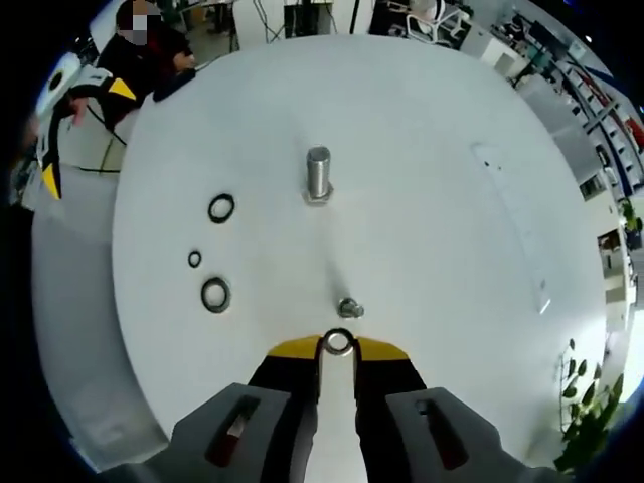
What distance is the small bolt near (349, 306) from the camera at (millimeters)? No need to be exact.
Roughly 189 mm
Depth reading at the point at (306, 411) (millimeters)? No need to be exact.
Roughly 61 mm
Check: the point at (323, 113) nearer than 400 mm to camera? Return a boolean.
True
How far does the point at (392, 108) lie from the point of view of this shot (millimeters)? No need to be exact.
Roughly 263 mm
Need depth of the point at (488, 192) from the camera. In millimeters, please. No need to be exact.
Roughly 239 mm
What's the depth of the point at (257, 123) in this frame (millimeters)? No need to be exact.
Roughly 240 mm
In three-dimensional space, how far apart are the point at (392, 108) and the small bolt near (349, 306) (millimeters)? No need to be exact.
Roughly 283 mm
